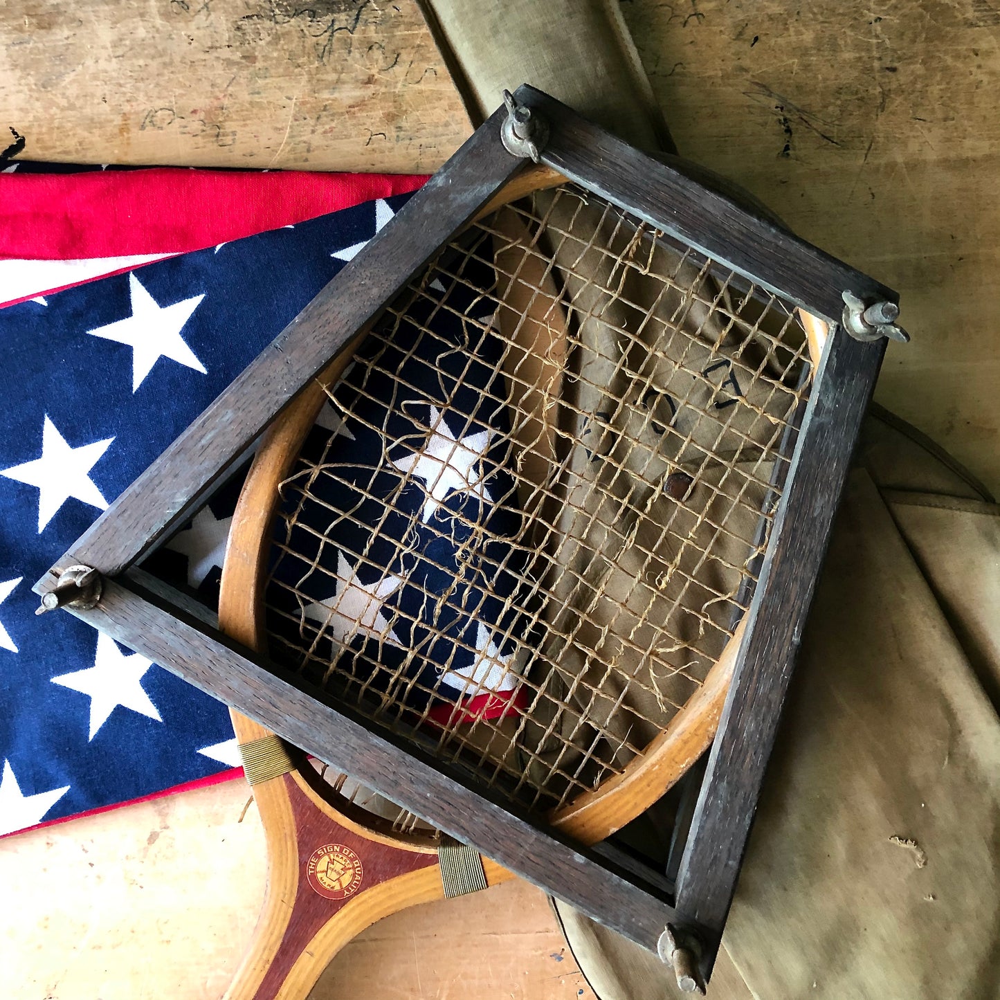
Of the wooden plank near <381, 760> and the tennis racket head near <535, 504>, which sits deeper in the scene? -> the tennis racket head
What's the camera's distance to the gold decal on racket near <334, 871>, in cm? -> 51.0 cm
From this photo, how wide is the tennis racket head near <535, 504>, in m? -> 0.233 m
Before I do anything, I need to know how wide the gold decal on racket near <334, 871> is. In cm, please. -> 2.8 cm
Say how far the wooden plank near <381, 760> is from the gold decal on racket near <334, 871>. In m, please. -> 0.080 m
